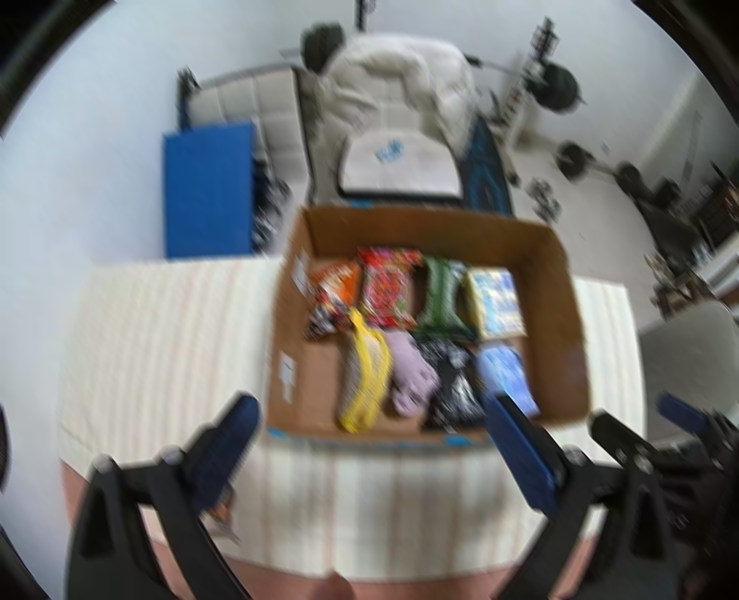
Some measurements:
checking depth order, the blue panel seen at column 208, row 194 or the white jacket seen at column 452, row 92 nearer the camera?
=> blue panel
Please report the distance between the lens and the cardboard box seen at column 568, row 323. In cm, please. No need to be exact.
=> 27
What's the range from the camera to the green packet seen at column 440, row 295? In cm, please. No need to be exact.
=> 32
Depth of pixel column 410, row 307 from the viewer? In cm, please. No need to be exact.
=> 36
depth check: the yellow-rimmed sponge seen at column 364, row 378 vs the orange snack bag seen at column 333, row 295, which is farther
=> orange snack bag
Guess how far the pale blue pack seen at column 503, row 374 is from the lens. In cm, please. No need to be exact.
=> 29
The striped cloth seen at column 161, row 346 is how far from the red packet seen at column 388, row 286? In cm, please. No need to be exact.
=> 35
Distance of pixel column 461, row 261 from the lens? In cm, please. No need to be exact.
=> 38
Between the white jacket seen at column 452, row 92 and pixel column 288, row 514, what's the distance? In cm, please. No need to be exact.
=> 119
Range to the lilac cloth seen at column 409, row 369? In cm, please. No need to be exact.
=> 29
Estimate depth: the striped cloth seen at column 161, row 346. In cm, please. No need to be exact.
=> 34
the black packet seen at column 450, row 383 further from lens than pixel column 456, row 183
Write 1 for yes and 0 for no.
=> 0
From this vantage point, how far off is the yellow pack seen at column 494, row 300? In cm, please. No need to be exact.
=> 32
